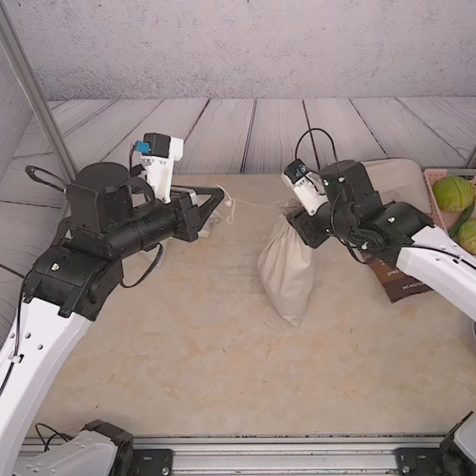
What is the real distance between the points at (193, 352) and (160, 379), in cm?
8.5
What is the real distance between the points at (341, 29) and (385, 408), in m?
0.812
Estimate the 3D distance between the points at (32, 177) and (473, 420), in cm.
67.9
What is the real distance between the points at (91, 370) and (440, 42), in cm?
106.1
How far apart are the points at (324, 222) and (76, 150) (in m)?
0.831
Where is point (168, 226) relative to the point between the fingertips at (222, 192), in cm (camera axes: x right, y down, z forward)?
-6.7, 4.9, -8.1
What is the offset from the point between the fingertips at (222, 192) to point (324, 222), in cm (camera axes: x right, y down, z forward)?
16.4, 4.8, 4.5
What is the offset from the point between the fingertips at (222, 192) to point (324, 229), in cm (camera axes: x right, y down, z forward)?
16.5, 6.0, 5.2
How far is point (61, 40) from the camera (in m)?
0.962
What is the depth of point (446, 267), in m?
0.507
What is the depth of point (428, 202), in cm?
109.2
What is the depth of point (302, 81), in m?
1.042
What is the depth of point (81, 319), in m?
0.447
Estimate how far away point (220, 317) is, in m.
0.952
